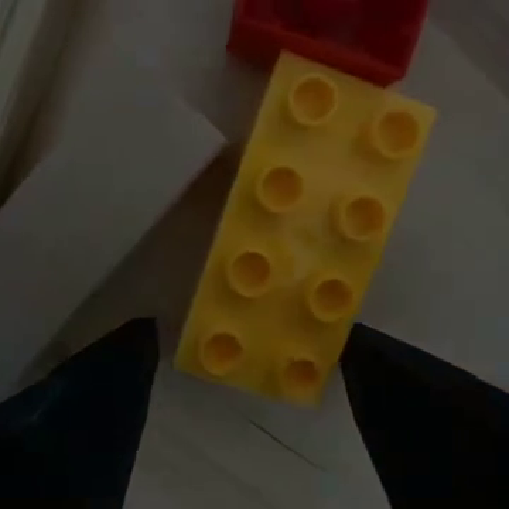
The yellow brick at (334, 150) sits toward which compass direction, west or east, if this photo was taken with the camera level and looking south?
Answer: west
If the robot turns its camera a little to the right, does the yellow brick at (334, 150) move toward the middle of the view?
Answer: yes
